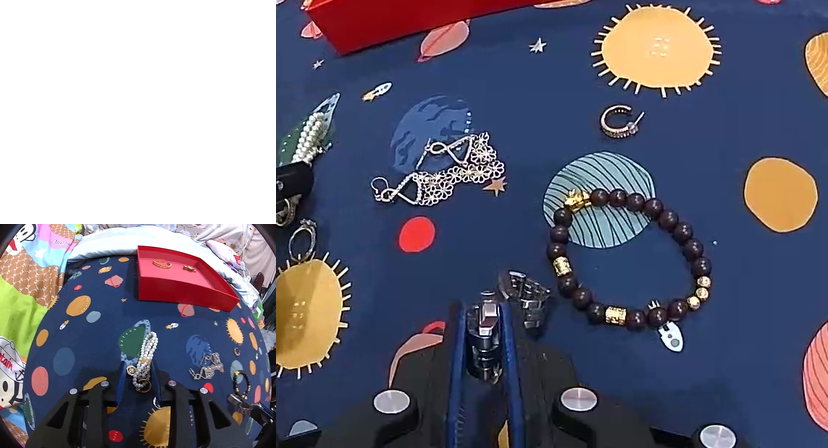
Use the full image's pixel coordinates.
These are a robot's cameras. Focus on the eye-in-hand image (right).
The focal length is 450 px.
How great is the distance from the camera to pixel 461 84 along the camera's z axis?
24.8cm

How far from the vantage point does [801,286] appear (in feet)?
0.51

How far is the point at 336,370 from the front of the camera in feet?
0.60

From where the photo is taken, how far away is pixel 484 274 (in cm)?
19.1

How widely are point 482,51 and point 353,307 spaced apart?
167mm

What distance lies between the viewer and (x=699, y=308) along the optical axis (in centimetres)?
16.4

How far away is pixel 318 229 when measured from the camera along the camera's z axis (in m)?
0.23

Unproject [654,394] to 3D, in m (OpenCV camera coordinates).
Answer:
(0.039, 0.062, 0.153)

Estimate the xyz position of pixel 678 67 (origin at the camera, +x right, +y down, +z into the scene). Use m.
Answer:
(0.068, -0.079, 0.217)

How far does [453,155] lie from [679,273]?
0.12 metres

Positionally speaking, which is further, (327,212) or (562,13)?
(562,13)

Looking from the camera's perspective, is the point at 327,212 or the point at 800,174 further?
the point at 327,212

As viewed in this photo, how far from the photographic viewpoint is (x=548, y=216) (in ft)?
0.65

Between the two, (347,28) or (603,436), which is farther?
(347,28)

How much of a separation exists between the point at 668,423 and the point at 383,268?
145 mm

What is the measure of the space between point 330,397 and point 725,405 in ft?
0.55

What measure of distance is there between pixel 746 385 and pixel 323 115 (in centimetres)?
28.7

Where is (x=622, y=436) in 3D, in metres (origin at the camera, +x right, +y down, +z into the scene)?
(0.013, 0.037, 0.071)

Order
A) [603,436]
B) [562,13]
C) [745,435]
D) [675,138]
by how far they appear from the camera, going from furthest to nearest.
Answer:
[562,13] > [675,138] > [745,435] > [603,436]

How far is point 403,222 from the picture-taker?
0.21 m

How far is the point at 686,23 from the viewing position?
230 millimetres

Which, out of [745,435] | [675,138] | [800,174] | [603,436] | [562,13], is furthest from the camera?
[562,13]
